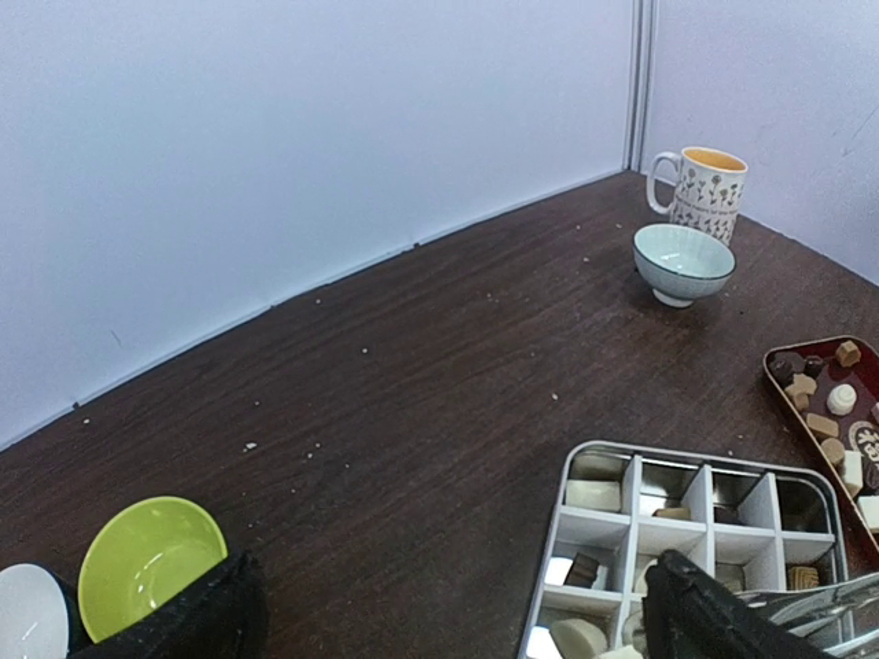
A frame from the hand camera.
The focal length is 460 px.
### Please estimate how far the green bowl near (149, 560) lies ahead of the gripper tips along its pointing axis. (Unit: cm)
9.8

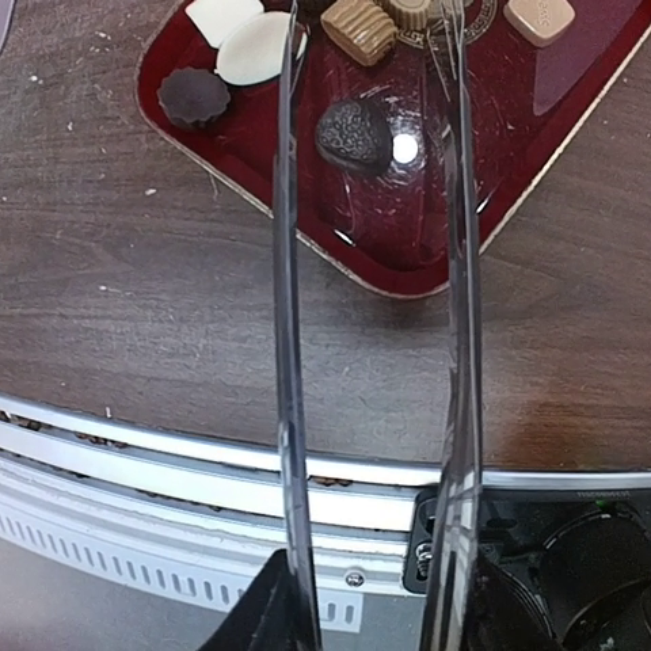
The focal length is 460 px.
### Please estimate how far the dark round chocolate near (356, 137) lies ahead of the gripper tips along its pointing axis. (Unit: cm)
11.7

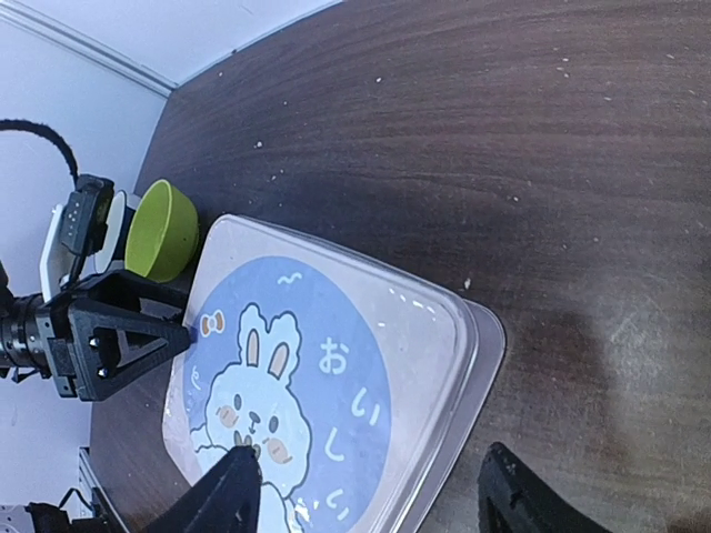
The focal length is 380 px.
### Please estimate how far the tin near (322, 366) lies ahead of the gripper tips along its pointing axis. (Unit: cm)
7.3

